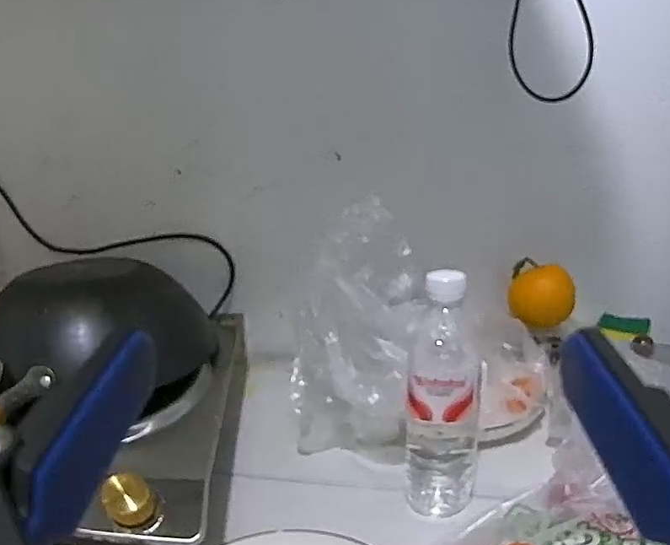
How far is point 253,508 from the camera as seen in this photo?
18.03 inches

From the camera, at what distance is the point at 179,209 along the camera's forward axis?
2.345ft

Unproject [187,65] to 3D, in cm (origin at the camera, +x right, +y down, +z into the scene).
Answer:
(-21.0, -28.4, 66.0)

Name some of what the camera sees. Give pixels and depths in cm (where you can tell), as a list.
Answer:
- white table [288, 481]: 50.0 cm
- induction cooker [170, 455]: 41.5 cm
- water bottle [442, 396]

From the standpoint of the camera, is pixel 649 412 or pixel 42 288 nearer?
pixel 649 412

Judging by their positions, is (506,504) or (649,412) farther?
(506,504)

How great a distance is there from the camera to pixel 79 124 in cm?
67.4

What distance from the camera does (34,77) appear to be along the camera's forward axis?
2.135ft

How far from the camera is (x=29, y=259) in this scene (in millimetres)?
722

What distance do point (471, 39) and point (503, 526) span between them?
61.7 centimetres

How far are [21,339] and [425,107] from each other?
1.930 feet

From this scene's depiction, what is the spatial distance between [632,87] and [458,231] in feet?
1.231

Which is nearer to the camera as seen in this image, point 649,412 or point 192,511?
point 649,412

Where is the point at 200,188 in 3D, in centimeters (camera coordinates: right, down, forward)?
(-19.2, -11.5, 70.8)

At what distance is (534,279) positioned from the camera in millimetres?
662

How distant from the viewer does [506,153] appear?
2.323ft

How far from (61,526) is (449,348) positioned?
0.352 metres

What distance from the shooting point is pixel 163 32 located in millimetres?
645
